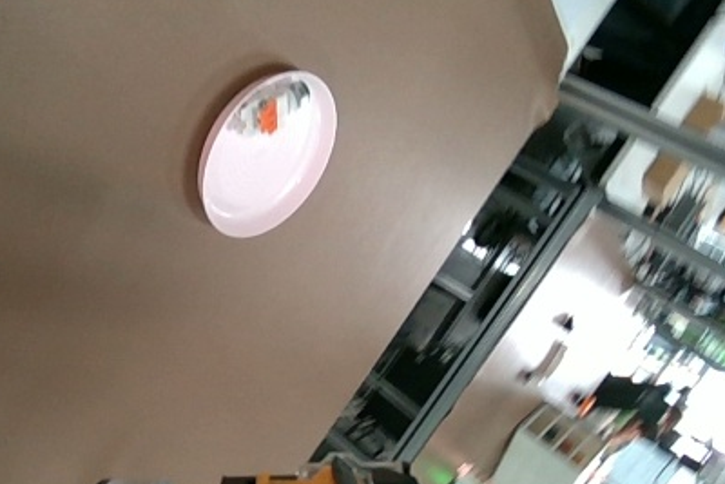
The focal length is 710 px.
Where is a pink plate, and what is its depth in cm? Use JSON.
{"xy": [272, 138], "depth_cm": 71.1}
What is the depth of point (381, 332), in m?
1.25
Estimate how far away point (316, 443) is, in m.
1.32
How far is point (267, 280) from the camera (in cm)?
88.1
